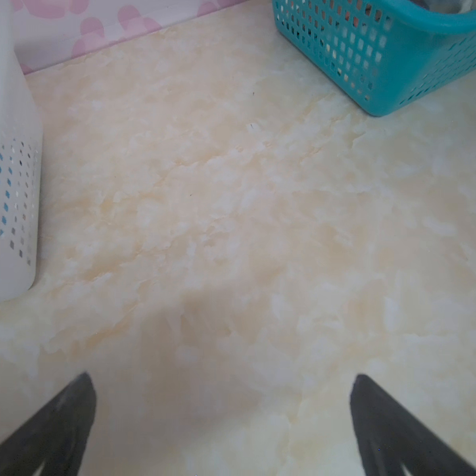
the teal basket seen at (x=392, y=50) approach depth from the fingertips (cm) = 18.6
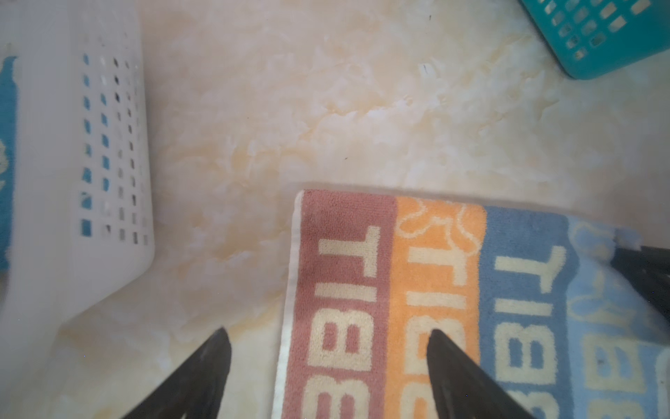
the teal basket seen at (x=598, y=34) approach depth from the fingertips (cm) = 13.6
